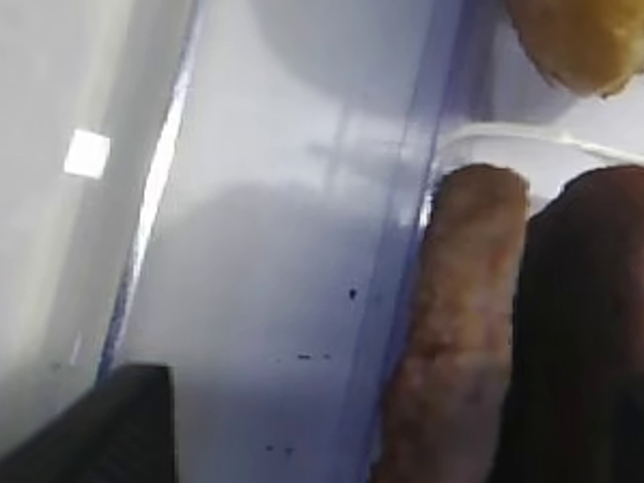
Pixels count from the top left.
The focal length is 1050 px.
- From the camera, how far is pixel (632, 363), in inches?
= 5.6
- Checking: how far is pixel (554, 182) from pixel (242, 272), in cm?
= 7.4
